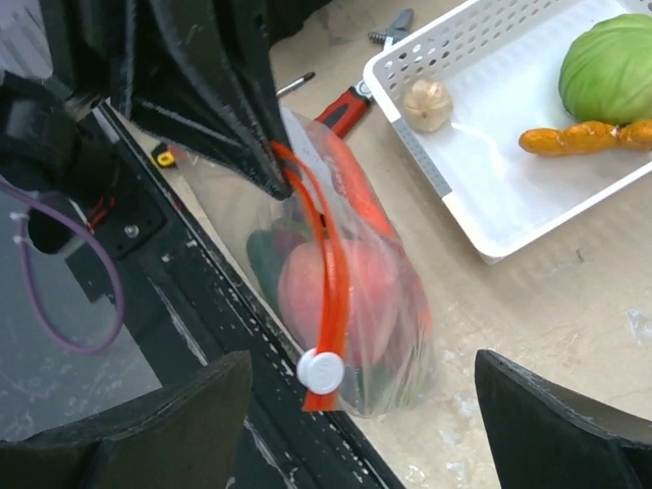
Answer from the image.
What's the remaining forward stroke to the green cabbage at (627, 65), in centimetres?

27

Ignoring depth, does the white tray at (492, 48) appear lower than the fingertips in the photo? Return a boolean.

False

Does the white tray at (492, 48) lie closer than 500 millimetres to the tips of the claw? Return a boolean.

True

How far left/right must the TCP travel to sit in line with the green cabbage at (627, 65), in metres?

0.21 right

